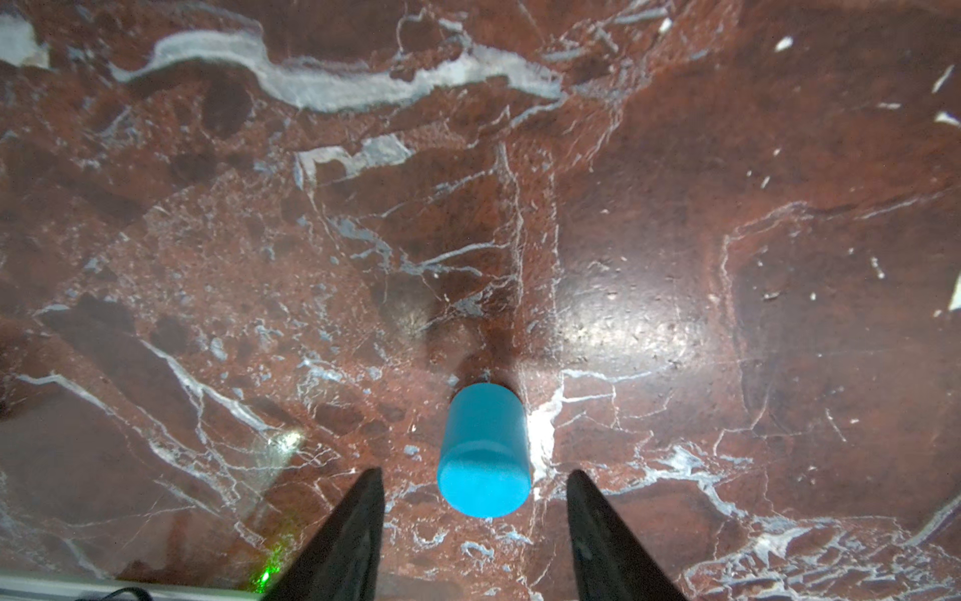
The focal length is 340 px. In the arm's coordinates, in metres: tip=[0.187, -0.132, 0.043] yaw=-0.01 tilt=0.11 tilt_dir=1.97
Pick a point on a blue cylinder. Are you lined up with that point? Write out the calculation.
Blue cylinder: at (484, 452)
Going straight down, the gripper lands at: (477, 465)
Error right in the picture ~ 0.003 m
Error up in the picture ~ 0.004 m
Picture right, in the arm's axes = (cos(yaw), sin(yaw)) = (cos(-0.01), sin(-0.01)) = (1.000, -0.010)
Picture up, in the arm's axes = (-sin(yaw), cos(yaw)) = (0.010, 1.000)
Move = error right * picture right + error up * picture up = 0.003 * (1.000, -0.010) + 0.004 * (0.010, 1.000) = (0.003, 0.004) m
Target = tip + move = (0.187, -0.132) + (0.003, 0.004) = (0.190, -0.128) m
Distance to move = sqrt(0.003**2 + 0.004**2) = 0.005 m
Lined up (within 0.02 m)? 0.005 < 0.02, so yes
